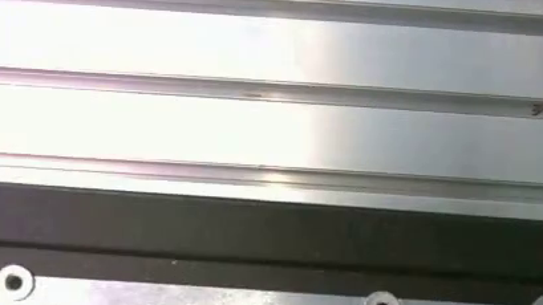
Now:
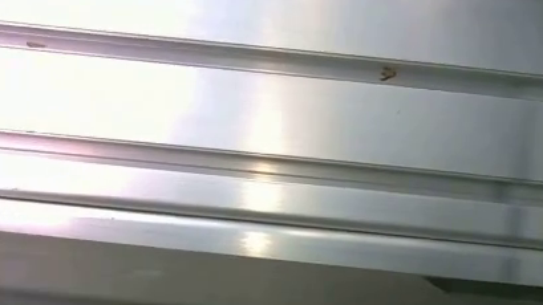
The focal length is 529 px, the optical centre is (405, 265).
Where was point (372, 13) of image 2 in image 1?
[524, 62]
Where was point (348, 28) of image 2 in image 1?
[505, 75]
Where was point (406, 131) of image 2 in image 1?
out of view
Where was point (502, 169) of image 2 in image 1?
out of view
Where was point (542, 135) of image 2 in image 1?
out of view
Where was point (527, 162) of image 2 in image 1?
out of view
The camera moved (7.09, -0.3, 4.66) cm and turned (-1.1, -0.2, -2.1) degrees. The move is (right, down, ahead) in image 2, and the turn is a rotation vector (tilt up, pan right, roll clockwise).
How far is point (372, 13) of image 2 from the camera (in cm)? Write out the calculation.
Same point in image 1: (524, 62)
Lens distortion: small
With the camera's turn undone = (524, 62) rotated by (1.1, 0.2, 2.1) degrees = (534, 55)
Disparity in x = 534 − 372 = 162 px
Pixels from centre = 534 − 405 = 129 px
Depth = (focal length × move right − pixels from centre × move ahead) / disparity = (529 × 7.09 − 129 × 4.66) / 162 = (3750.61 − 601.14) / 162 = 3149.47 / 162 = 19.4 cm
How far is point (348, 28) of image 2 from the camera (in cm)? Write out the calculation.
Same point in image 1: (505, 75)
Lens distortion: small
With the camera's turn undone = (505, 75) rotated by (1.1, 0.2, 2.1) degrees = (515, 67)
Disparity in x = 515 − 348 = 167 px
Pixels from centre = 515 − 405 = 110 px
Depth = (focal length × move right − pixels from centre × move ahead) / disparity = (529 × 7.09 − 110 × 4.66) / 167 = (3750.61 − 512.6) / 167 = 3238.01 / 167 = 19.4 cm
